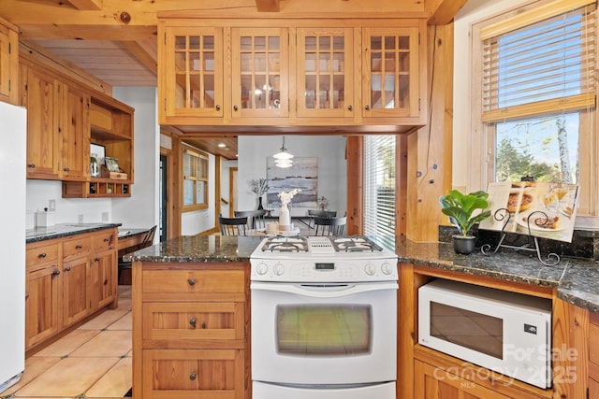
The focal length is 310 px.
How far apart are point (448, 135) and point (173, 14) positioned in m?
1.95

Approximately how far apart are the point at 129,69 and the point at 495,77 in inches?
143

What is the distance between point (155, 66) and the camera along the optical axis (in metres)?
3.32

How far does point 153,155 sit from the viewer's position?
4.32 meters

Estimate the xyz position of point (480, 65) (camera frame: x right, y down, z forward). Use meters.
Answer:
(1.18, -0.87, 2.01)

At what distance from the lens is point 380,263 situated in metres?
1.59

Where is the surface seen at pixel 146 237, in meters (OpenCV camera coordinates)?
(-1.91, 0.48, 3.84)

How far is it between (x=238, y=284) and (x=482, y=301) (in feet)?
3.88

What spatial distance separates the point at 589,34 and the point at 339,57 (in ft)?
4.33

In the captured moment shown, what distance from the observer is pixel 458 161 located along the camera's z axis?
207 cm

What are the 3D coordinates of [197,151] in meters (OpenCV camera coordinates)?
(-2.69, -1.26, 8.08)

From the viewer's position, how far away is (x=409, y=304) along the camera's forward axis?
162 cm

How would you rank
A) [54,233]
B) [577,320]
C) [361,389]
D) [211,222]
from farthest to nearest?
[211,222] → [54,233] → [361,389] → [577,320]

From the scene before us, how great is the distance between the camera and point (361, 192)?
4.12 metres

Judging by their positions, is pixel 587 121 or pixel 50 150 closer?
pixel 587 121

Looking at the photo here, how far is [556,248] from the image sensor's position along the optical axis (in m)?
1.65

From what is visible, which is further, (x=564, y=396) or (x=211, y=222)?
(x=211, y=222)

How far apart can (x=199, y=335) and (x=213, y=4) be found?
6.58 feet

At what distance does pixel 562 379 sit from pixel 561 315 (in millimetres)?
236

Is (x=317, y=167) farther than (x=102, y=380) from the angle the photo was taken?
Yes

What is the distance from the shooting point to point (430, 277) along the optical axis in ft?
5.65

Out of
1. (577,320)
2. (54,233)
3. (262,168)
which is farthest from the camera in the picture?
(262,168)

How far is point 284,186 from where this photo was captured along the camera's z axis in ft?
19.9
